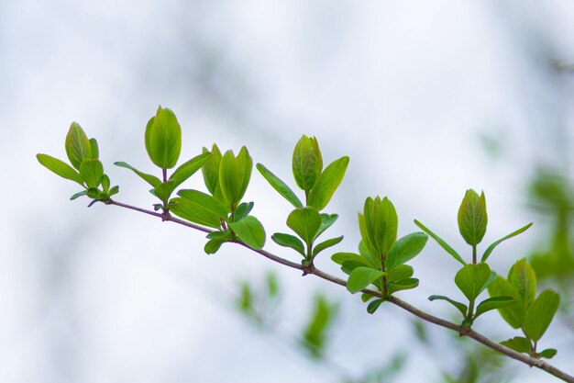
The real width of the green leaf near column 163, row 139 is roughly 1.3 cm.
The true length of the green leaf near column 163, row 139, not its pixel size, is 2.2 cm.
